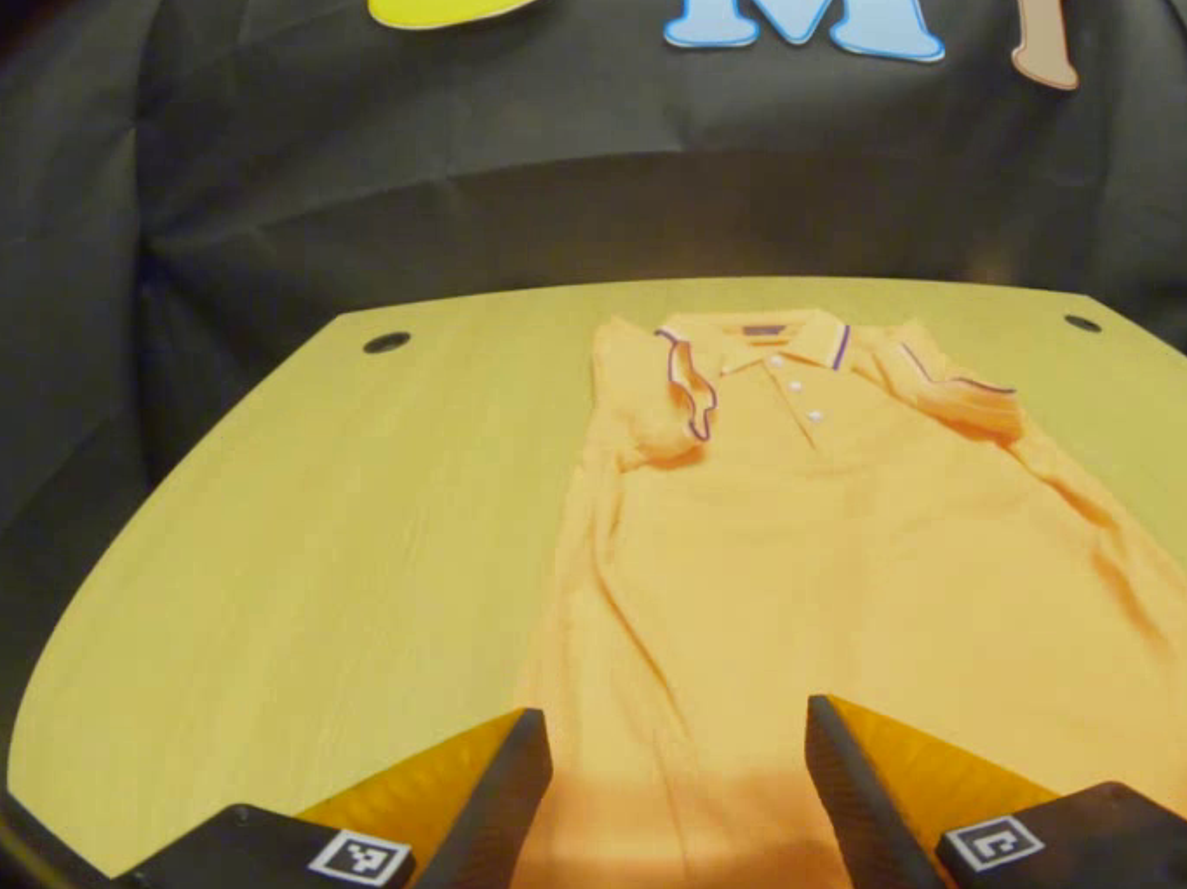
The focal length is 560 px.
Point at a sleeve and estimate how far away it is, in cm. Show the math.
Pixel: (655, 395)
Edge pixels: (594, 389), (712, 389)
Span in pixels = 712 - 594 = 118 px
Physical span ≈ 8.7 cm
Depth = focal length · physical span / span in pixels = 560 · 8.7 / 118 = 41.3 cm
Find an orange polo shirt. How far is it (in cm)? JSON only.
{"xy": [841, 534], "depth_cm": 28.0}
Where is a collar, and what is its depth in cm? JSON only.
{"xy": [810, 334], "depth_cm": 48.6}
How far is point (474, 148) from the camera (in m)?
0.584
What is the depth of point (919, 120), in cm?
55.8
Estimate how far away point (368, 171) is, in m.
0.587
